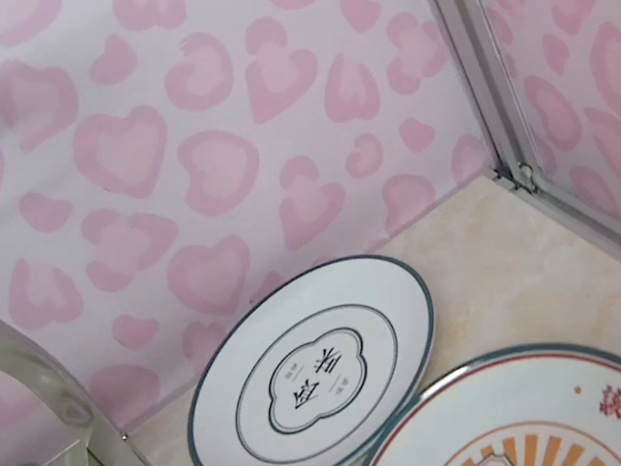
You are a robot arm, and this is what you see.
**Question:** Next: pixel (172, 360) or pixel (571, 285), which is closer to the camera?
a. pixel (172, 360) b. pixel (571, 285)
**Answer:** b

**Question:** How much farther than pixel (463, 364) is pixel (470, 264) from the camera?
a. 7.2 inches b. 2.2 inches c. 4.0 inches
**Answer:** c

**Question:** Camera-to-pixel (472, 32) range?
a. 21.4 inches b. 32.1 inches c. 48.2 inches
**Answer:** a

